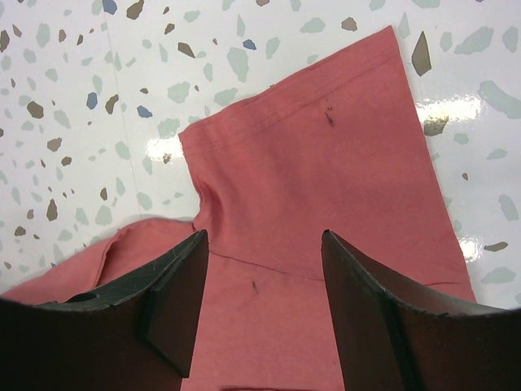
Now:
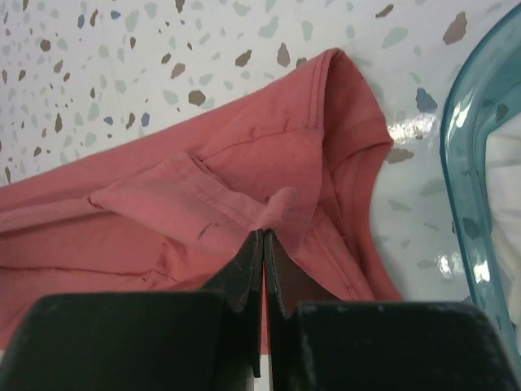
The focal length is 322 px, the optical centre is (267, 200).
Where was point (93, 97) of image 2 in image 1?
[104, 199]
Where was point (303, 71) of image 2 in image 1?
hidden
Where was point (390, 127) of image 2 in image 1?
hidden
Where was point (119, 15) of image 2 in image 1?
[149, 114]
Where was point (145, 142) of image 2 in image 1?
hidden
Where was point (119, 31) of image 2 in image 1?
[147, 134]
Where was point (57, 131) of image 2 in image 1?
[50, 219]
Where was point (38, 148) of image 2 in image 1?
[22, 229]
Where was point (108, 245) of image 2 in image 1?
hidden
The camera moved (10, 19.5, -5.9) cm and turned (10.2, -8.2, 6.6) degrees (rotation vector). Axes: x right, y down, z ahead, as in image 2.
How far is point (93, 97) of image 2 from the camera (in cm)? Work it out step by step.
Match in image 1: (104, 199)
Lens distortion: small
With the camera's turn undone = (104, 199) rotated by (-10.2, 8.2, -6.6) degrees = (160, 271)
Shift in y = 271 - 97 = 174 px
Pixels from centre = 271 - 200 = 71 px
Depth = (focal length · move down - pixels from centre · move ahead) / shift = (322 · 19.5 - 71 · (-5.9)) / 174 = (6279 - (-418.9)) / 174 = 6697.9 / 174 = 38.5 cm
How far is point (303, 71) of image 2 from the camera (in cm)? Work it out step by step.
Match in image 1: hidden, so can't triangulate
Depth ≈ 23.3 cm
